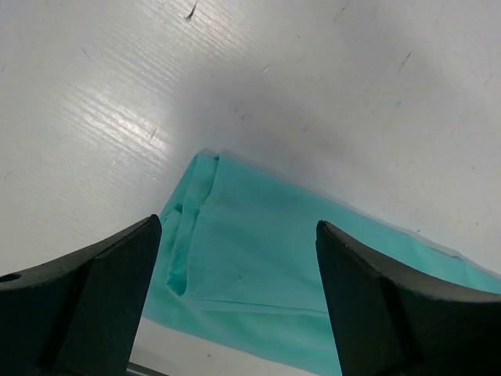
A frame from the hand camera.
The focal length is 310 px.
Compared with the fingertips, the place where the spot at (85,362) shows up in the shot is lower.
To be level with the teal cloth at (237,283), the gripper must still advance 2.8 cm.
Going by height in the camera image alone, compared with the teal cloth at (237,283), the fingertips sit higher.
